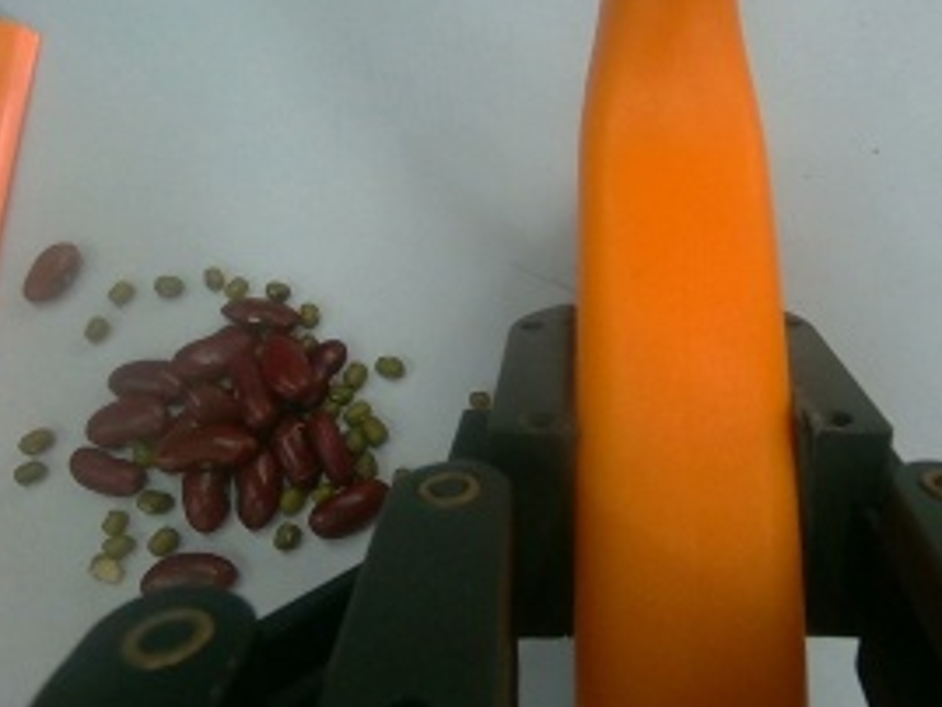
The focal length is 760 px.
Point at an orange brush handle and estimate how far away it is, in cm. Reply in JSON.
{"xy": [688, 614], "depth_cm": 7.2}
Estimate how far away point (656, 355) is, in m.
0.082
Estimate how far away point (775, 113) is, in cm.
17.5
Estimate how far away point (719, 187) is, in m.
0.090
